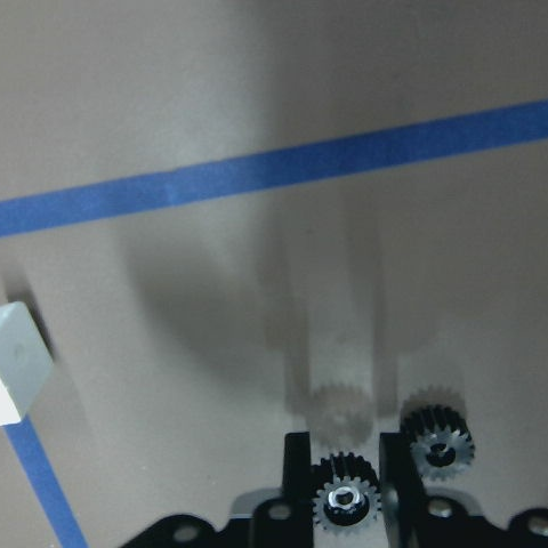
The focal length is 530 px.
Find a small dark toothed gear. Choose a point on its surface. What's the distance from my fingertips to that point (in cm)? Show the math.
Where the fingertips would meet: at (344, 465), depth ≈ 16.0 cm
Small dark toothed gear: at (435, 430), depth ≈ 16.0 cm
Ahead = object depth − fingertip depth = 16.0 − 16.0 = 0.0 cm
Right of the fingertips ≈ 2.8 cm
Down from the fingertips ≈ -1.1 cm
Total distance = √(ahead² + right² + down²) = √(0.0² + 2.8² + (-1.1)²) = 3.0 cm
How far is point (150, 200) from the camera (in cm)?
14.3
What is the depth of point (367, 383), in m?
0.164
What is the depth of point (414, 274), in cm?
15.1
